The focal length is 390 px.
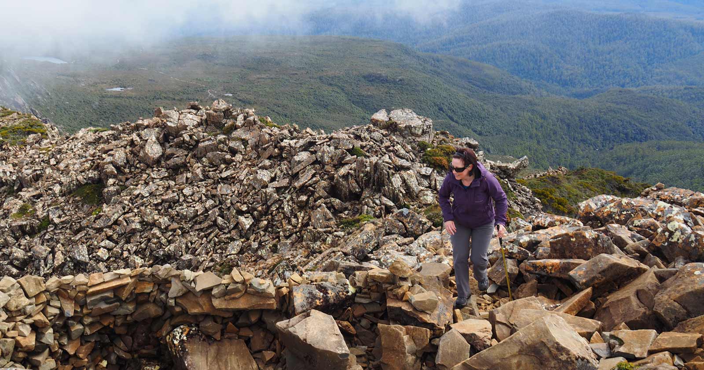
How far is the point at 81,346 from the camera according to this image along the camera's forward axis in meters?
8.13

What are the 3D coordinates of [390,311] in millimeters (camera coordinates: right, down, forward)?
(785, 2543, 7867)

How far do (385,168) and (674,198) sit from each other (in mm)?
11770

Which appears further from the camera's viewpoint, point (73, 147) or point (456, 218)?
point (73, 147)

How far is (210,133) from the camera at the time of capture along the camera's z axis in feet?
79.9

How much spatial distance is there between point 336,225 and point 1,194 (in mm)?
22595

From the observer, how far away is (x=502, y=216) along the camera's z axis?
26.8 feet

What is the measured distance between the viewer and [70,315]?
786 centimetres

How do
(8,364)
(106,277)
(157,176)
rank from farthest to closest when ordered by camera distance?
(157,176) > (106,277) > (8,364)

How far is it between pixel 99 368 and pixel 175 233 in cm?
1120

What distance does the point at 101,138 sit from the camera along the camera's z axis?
2716cm

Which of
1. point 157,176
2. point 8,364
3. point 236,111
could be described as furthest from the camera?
point 236,111

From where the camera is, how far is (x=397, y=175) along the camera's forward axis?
1977 centimetres

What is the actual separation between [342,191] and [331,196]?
623 mm

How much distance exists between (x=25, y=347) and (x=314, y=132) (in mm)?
19971

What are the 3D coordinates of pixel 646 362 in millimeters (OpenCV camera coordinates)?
(4242, 2557, 5617)

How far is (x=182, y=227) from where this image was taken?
19000 millimetres

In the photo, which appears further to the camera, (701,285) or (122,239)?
(122,239)

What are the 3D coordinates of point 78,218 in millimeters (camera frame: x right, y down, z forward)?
(-14504, 1762, 20688)

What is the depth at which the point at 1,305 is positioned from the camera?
7102mm

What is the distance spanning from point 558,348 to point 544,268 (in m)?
4.34

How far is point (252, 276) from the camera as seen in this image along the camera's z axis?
8656 mm

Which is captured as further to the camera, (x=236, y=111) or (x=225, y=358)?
(x=236, y=111)
